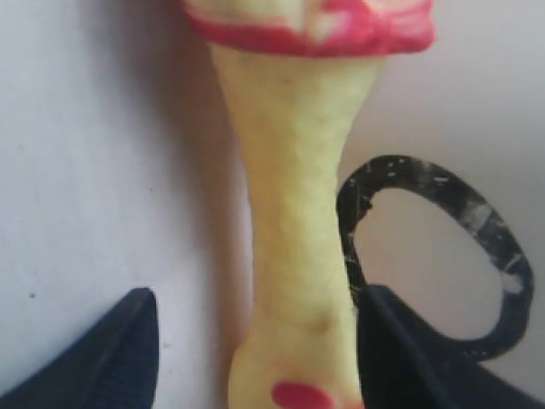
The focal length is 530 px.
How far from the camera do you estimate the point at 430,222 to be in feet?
0.543

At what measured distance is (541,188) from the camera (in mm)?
143

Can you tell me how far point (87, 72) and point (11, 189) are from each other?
2.9 centimetres

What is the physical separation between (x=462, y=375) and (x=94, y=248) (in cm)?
8.3

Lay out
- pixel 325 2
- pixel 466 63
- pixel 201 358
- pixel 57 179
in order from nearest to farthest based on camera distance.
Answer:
pixel 325 2 → pixel 57 179 → pixel 466 63 → pixel 201 358

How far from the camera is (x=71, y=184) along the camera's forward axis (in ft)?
0.375

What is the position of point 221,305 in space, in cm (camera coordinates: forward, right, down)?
(17.0, -1.6, 3.3)

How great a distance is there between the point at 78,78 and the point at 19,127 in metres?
0.016

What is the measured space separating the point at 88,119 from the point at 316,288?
0.068 m

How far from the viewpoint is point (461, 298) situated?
0.556 feet

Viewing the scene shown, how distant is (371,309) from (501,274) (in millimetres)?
70

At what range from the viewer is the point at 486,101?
14.4 cm

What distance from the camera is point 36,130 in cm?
10.5

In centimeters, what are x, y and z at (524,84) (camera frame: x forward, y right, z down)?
(13.8, 6.5, -3.1)

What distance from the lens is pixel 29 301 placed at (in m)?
0.110

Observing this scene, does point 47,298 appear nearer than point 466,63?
Yes

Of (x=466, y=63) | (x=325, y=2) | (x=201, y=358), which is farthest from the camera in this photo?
(x=201, y=358)

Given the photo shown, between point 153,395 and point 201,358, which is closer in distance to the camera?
point 153,395

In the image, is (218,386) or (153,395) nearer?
(153,395)

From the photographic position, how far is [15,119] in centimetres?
10.1

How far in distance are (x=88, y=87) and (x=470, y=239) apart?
116 millimetres

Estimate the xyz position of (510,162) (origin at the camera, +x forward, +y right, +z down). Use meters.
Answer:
(0.145, 0.065, -0.011)

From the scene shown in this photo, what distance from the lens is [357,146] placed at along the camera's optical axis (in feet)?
0.557
